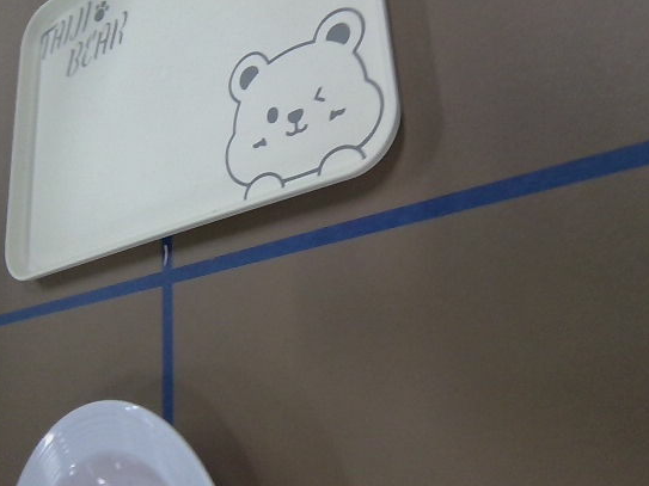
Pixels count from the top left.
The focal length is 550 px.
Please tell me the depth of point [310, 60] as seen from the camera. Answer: about 327 millimeters
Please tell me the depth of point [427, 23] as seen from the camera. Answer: about 288 millimeters
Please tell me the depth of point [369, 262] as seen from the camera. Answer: about 285 millimeters
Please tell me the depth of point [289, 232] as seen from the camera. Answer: about 318 millimeters
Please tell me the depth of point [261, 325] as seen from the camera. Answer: about 319 millimeters
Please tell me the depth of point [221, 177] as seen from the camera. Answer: about 353 millimeters
